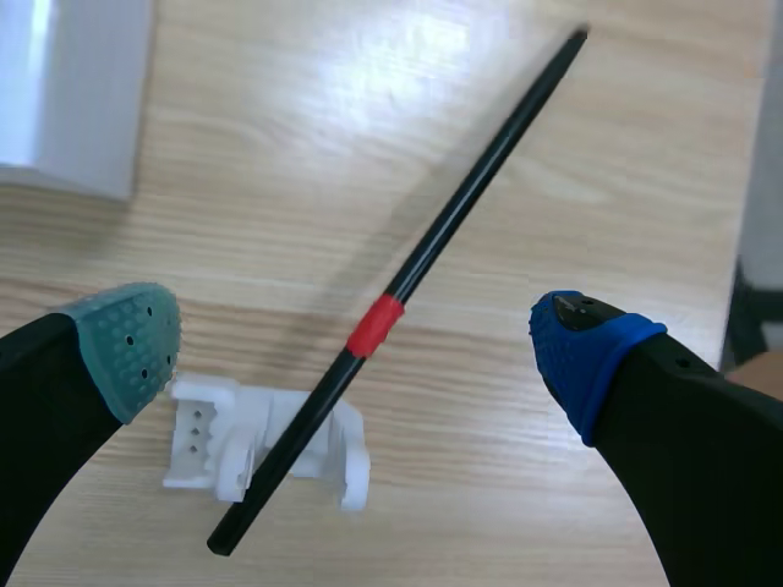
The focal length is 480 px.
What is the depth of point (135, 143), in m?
0.214
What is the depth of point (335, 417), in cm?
22.1
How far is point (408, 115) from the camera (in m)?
0.240
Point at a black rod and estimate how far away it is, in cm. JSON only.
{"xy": [371, 333], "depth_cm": 21.3}
